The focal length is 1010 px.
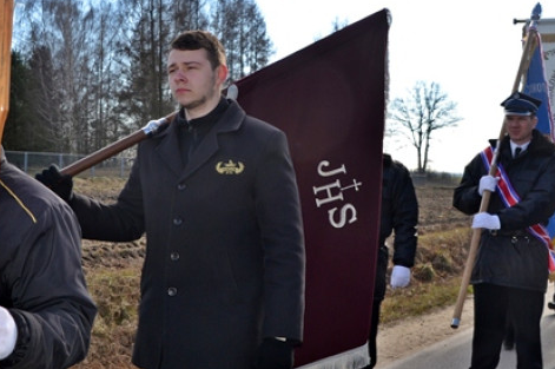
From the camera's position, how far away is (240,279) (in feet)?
11.8

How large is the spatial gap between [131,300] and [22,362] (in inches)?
283

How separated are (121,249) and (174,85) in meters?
11.6

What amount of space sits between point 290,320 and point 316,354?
203cm

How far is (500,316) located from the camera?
6.65 metres

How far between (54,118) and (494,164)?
142 feet

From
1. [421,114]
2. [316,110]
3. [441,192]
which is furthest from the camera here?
[421,114]

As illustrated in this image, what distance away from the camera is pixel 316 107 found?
5.20m

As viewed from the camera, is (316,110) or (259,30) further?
(259,30)

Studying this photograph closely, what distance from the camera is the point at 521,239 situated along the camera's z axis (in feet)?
21.4

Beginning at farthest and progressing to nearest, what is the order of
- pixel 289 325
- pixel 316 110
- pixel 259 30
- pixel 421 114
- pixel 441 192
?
pixel 421 114
pixel 259 30
pixel 441 192
pixel 316 110
pixel 289 325

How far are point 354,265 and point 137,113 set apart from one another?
45114mm

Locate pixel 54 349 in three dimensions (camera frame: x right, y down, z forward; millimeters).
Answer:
(-567, 420, 2530)

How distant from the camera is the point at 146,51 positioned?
50.8 meters

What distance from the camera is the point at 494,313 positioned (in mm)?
6647

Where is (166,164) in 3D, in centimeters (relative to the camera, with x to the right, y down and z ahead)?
(-41, -7, 374)

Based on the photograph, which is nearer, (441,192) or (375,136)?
(375,136)

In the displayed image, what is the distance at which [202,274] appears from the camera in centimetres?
359

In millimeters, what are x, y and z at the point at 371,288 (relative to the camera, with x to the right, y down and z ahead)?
(505, 559, 5454)

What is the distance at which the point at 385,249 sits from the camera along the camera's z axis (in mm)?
7118

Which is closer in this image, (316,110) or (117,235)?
(117,235)

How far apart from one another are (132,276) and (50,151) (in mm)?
39106

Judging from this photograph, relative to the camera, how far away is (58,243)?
2688 mm
